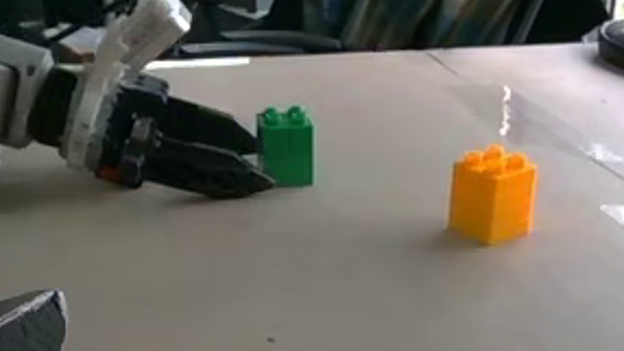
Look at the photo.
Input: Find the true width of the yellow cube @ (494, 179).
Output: About 40 millimetres
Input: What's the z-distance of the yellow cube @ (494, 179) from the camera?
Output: About 419 millimetres
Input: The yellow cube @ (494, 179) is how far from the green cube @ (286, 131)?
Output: About 123 millimetres
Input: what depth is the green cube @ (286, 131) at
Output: About 484 millimetres
